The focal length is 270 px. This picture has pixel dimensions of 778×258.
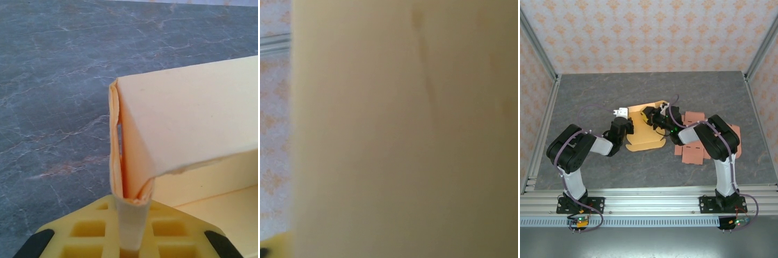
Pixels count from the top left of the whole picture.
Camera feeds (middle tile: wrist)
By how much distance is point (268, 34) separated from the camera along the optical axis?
63.9cm

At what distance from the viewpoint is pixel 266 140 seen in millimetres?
644

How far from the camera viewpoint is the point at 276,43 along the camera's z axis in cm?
65.4

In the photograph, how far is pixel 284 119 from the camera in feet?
2.145

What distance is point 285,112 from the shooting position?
656 mm

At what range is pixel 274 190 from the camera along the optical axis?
2.064ft

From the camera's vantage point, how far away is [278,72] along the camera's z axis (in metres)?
0.667

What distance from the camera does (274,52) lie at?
665 mm

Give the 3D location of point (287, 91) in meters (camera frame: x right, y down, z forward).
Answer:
(-0.251, -0.093, 0.664)

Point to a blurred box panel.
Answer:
[453,125]
